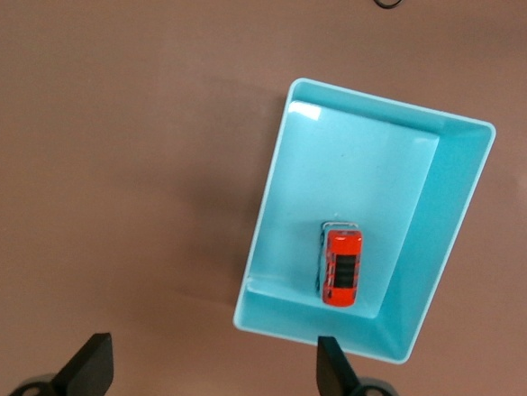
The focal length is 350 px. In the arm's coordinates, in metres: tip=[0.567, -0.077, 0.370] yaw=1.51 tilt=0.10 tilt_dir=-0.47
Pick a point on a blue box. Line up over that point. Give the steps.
Blue box: pixel (394, 167)
Going straight down, the gripper lands at: (241, 206)
Error right in the image ~ 0.224 m
Error up in the image ~ 0.059 m
Image right, in the arm's axes = (cos(yaw), sin(yaw)) = (cos(1.51), sin(1.51)) = (0.061, 0.998)
Image up, in the arm's axes = (-sin(yaw), cos(yaw)) = (-0.998, 0.061)
Move = error right * image right + error up * image up = 0.224 * (0.061, 0.998) + 0.059 * (-0.998, 0.061) = (-0.045, 0.227) m
Target = tip + move = (0.567, -0.077) + (-0.045, 0.227) = (0.522, 0.150) m
Length of the move = sqrt((-0.045)**2 + 0.227**2) = 0.231 m
Already lined up (within 0.02 m)? 0.231 >= 0.02, so no
